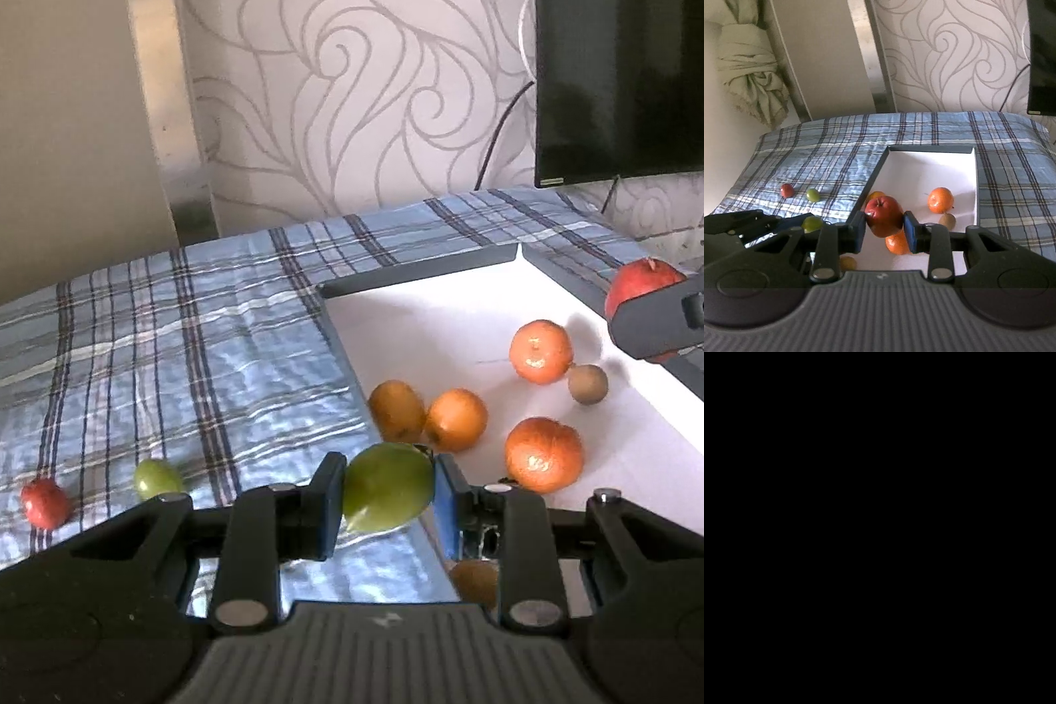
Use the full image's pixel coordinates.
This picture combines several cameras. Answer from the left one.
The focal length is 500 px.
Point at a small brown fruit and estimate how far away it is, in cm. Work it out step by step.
Pixel: (588, 384)
Opposite edges: (585, 364), (589, 405)
Apparent span = sqrt((589 - 585)**2 + (405 - 364)**2) = 41 px
Physical span ~ 2.4 cm
Depth = focal length * physical span / apparent span = 500 * 2.4 / 41 = 29.3 cm
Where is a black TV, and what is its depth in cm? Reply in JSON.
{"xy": [672, 58], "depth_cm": 63.6}
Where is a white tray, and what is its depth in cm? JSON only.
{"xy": [438, 324], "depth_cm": 36.7}
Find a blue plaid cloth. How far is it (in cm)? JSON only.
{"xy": [125, 358], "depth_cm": 37.1}
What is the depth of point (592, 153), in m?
0.69
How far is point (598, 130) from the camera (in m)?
0.67
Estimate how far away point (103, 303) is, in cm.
42.4
